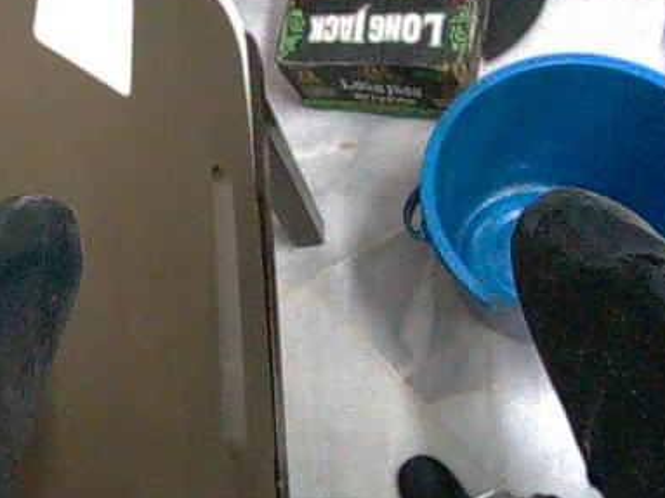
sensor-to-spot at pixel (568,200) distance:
10 centimeters
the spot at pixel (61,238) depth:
9 centimeters
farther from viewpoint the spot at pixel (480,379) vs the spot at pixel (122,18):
the spot at pixel (480,379)
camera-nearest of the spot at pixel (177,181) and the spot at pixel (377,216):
the spot at pixel (177,181)
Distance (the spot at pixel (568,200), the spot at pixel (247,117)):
31 centimeters
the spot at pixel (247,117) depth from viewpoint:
39 centimeters
